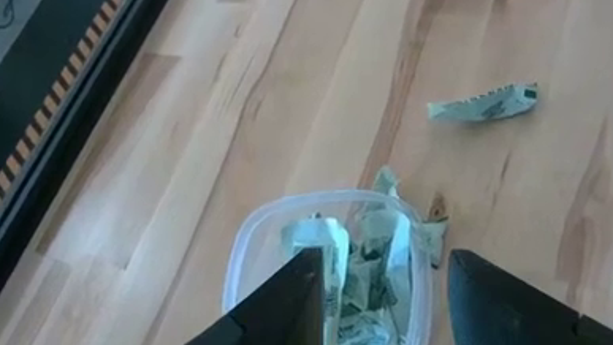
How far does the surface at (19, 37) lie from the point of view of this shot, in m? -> 2.251 meters
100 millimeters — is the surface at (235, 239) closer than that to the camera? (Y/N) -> N
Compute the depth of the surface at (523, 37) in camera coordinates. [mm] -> 285 millimeters
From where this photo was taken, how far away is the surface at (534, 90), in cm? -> 25.8 centimeters
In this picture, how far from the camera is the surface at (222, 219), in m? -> 0.311 meters
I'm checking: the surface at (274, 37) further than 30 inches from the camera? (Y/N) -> N
